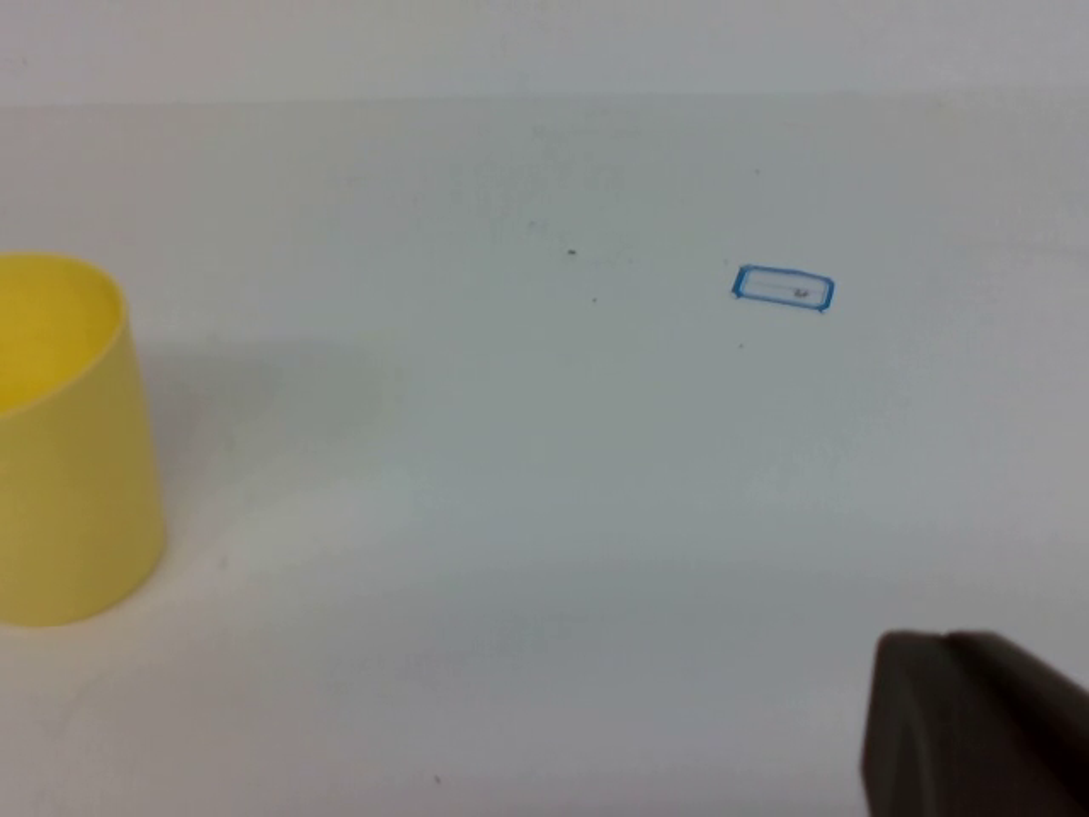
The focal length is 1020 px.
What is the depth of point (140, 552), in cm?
28.6
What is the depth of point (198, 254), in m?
0.422
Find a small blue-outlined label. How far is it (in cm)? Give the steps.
Pixel: (781, 286)
Opposite edges: (736, 279), (833, 295)
Span in the image = sqrt((833 - 736)**2 + (295 - 279)**2) = 98 px
True span ~ 3.7 cm
Depth = focal length * true span / span in the image = 1020 * 3.7 / 98 = 38.5 cm
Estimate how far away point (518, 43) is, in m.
0.522
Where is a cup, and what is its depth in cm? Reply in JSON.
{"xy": [67, 451], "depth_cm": 24.6}
